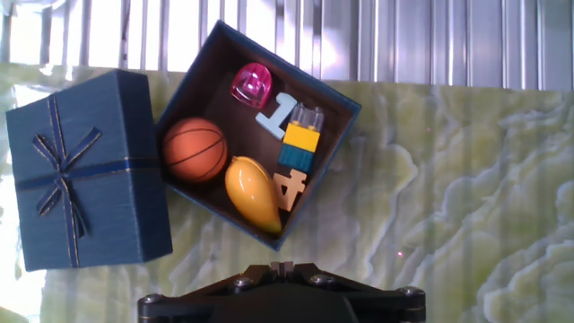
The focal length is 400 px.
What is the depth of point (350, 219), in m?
0.42
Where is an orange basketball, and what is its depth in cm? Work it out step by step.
Position in the image: (194, 140)
Edge pixels: (163, 149), (227, 149)
Span in pixels = 227 - 163 = 64 px
True span ≈ 5.6 cm
Depth = focal length * true span / span in pixels = 400 * 5.6 / 64 = 35.0 cm
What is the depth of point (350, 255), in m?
0.42
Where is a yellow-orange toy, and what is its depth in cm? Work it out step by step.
Position in the image: (249, 187)
Edge pixels: (235, 157), (272, 233)
Span in pixels = sqrt((272 - 235)^2 + (233 - 157)^2) = 85 px
True span ≈ 8.2 cm
Depth = focal length * true span / span in pixels = 400 * 8.2 / 85 = 38.6 cm
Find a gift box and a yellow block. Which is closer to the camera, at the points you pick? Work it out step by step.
Gift box: pixel (91, 191), depth ≈ 33.3 cm
Yellow block: pixel (301, 137), depth ≈ 39.0 cm
Depths: 33.3 < 39.0
Closer to the camera: gift box
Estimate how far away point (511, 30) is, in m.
0.44
